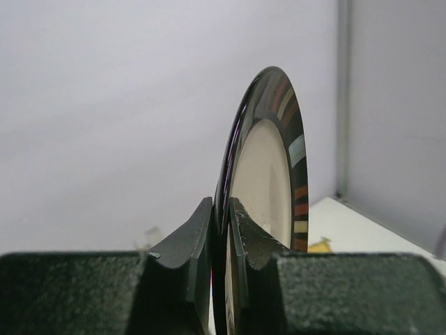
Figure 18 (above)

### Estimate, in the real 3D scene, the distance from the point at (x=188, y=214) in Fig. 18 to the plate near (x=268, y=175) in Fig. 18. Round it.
about 0.54 m

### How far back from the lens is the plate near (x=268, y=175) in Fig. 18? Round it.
about 0.24 m

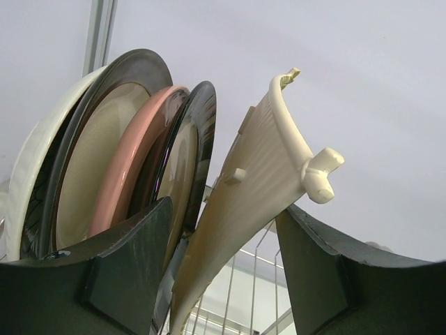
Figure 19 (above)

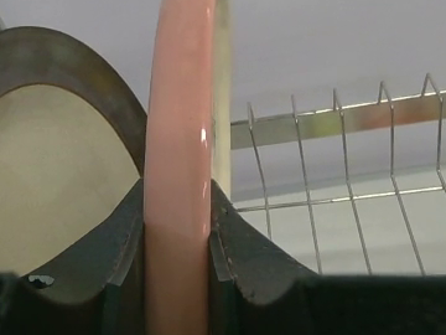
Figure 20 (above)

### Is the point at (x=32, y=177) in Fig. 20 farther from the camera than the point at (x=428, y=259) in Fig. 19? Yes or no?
no

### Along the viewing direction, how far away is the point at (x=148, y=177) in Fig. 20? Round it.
about 0.10 m

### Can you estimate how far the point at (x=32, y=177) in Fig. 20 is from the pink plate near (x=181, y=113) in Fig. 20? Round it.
about 0.16 m

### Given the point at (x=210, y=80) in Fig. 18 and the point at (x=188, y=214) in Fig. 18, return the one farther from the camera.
the point at (x=188, y=214) in Fig. 18

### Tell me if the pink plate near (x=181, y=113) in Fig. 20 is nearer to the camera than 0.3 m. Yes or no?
yes

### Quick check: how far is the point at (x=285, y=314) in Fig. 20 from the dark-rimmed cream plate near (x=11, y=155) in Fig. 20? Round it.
about 0.21 m

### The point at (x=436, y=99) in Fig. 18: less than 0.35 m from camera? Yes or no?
no

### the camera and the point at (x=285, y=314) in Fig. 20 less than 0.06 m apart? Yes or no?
yes

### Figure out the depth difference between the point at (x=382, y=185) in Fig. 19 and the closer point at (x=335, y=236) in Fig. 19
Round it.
about 0.51 m

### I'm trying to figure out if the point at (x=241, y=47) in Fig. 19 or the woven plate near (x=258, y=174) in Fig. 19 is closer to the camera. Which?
the woven plate near (x=258, y=174) in Fig. 19

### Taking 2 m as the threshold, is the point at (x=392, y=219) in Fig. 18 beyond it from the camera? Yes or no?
no

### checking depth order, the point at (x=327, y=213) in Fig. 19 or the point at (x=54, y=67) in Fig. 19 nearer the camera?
the point at (x=54, y=67) in Fig. 19

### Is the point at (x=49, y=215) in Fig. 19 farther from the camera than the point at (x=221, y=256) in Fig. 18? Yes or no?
yes

